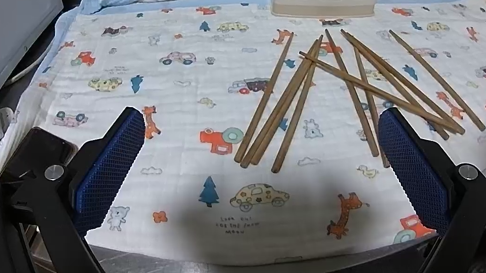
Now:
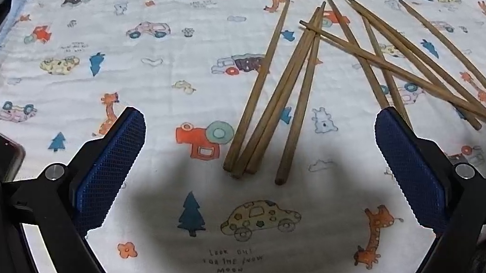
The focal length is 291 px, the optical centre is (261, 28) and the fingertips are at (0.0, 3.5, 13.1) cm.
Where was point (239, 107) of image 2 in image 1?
[248, 118]
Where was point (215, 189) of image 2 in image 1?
[227, 175]
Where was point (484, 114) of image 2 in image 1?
[454, 127]
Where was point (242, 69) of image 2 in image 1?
[252, 89]
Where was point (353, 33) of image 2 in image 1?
[344, 61]
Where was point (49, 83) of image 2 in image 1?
[97, 98]
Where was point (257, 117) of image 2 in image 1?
[261, 125]
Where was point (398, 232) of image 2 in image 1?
[363, 213]
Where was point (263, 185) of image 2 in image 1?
[263, 173]
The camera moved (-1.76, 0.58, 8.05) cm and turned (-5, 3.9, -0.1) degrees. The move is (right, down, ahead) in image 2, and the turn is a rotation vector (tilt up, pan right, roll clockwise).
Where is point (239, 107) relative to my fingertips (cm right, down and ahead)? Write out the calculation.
Same point in image 1: (248, 118)
Lens distortion: too large to triangulate
Depth by eye ≈ 23.6 cm
Right of the camera ≈ -1.9 cm
Down from the camera ≈ 6.6 cm
From the fingertips = (right, down, depth) − fingertips = (-1.9, 6.6, 23.6) − (0.0, 3.5, 13.1) = (-1.9, 3.1, 10.5) cm
Between the fingers? no
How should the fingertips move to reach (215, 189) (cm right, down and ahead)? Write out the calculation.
Same point in image 1: (227, 175)
Lens distortion: significant, but it mostly cancels in the depth
Without the rotation = (227, 175) rotated by (5, -3.9, 0.1) degrees = (208, 146)
Parallax in y = 146 − 189 = -43 px
Pixels from centre = 146 − 28 = 118 px
Depth = (focal length × move down − pixels from centre × move ahead) ÷ parallax = (291 × 0.58 − 118 × 8.05) ÷ (-43) = (168.78 − 949.9) ÷ (-43) = -781.12 ÷ (-43) = 18.2 cm
Right of the camera ≈ -3.3 cm
Down from the camera ≈ 11.4 cm
From the fingertips = (right, down, depth) − fingertips = (-3.3, 11.4, 18.2) − (0.0, 3.5, 13.1) = (-3.3, 7.9, 5.1) cm
Between the fingers? no
